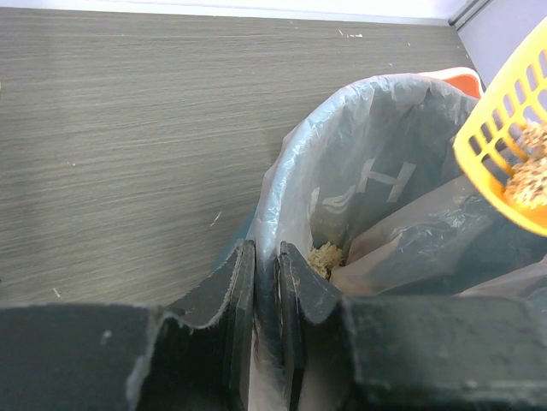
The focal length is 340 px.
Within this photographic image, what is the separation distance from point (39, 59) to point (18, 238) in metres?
0.226

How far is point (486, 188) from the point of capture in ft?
0.633

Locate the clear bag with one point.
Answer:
(358, 171)

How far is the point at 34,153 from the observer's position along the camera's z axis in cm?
37.1

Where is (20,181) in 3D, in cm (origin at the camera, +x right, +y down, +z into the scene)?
(-27.3, -2.8, 35.7)

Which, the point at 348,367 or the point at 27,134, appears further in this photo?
the point at 27,134

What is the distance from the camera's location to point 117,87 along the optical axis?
1.419ft

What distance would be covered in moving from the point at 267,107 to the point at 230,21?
0.164 meters

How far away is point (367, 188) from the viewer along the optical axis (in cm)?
29.3

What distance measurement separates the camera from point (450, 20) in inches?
31.13

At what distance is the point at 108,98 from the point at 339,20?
0.454 m

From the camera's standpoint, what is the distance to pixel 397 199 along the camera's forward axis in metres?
0.291

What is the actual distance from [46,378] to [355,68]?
25.90 inches

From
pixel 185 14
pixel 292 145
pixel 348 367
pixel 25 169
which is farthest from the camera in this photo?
pixel 185 14

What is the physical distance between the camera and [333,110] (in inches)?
6.74

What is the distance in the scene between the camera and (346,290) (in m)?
0.362

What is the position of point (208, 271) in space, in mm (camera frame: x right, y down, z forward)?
(-77, 76, 396)

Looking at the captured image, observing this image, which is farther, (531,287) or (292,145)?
(531,287)
